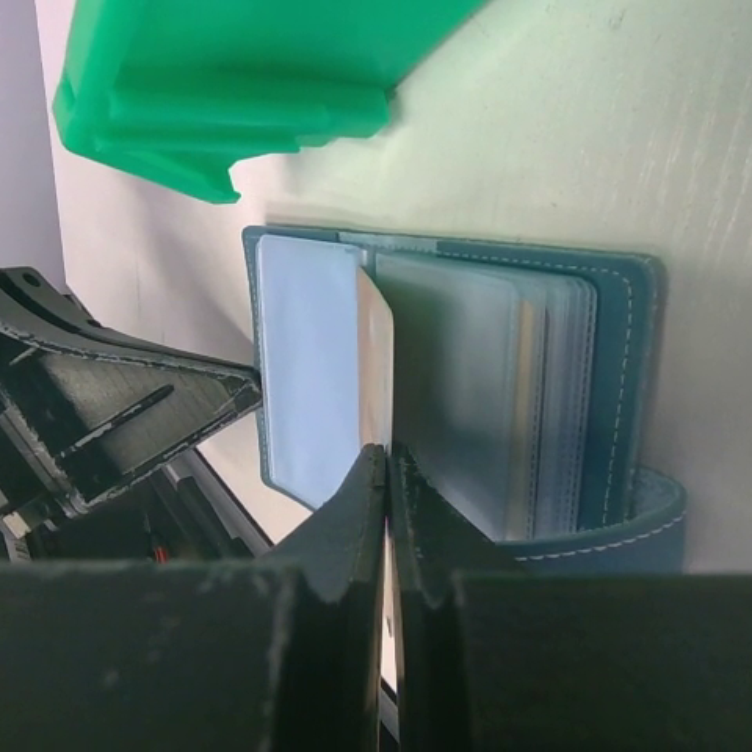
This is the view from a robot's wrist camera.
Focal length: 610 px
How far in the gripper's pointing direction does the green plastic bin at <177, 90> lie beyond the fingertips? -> Approximately 3.8 centimeters.
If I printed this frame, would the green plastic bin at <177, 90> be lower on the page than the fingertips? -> No.
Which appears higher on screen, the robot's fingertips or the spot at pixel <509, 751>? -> In the picture, the robot's fingertips appear higher than the spot at pixel <509, 751>.
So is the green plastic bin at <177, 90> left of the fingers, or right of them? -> Left, that's it.
